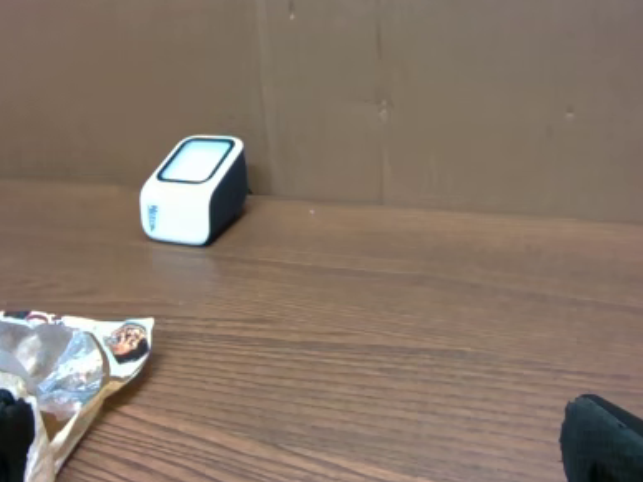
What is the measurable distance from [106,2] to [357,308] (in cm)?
52.4

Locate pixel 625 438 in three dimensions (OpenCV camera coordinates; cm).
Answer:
(4.4, 2.8, 7.9)

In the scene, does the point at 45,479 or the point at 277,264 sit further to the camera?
the point at 277,264

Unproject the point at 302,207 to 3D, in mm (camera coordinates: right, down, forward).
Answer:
(-24, -41, 663)

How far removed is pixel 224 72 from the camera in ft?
2.160

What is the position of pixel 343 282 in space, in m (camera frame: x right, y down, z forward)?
(0.020, 0.038, 0.502)

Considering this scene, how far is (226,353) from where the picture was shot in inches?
16.43

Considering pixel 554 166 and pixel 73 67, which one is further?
pixel 73 67

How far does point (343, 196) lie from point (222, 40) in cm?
24.1

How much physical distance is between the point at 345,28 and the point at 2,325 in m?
0.442

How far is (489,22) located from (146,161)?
48.9 cm

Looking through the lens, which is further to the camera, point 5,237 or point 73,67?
point 73,67

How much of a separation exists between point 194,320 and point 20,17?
57.1 cm

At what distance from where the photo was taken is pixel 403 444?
0.329 meters

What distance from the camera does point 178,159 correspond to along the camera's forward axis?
2.004 feet

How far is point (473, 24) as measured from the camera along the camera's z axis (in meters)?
0.541

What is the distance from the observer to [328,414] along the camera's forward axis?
1.164 feet

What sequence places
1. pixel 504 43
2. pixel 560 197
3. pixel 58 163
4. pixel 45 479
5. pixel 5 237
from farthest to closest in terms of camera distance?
pixel 58 163 → pixel 5 237 → pixel 560 197 → pixel 504 43 → pixel 45 479

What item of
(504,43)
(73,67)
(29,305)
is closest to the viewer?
(29,305)

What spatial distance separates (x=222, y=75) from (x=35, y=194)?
0.341 metres

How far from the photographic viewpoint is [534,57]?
53.6 cm

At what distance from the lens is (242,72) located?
0.650 metres

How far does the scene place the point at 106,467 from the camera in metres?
0.323
